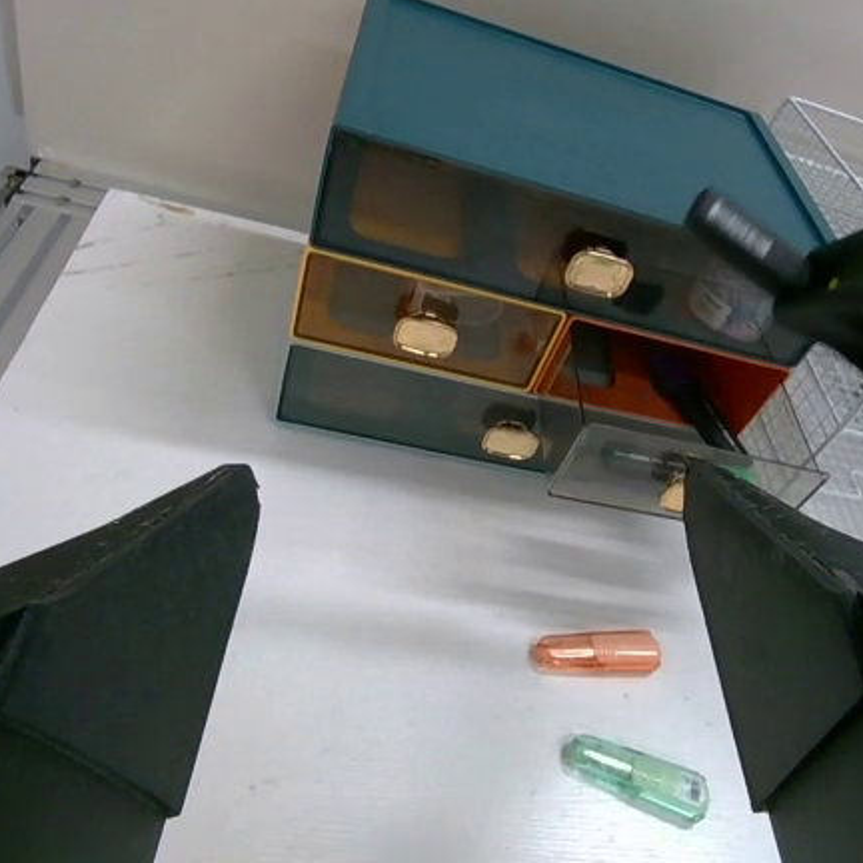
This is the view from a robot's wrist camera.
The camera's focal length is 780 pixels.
- What vertical direction in the picture is the brass knob at pixel column 510, row 442 from the green highlighter at pixel column 652, row 784, up or down?
- up
- Horizontally in the photo, is the path from the green highlighter at pixel column 652, row 784 to the brass knob at pixel column 510, row 442 to the right or to the left?
- left
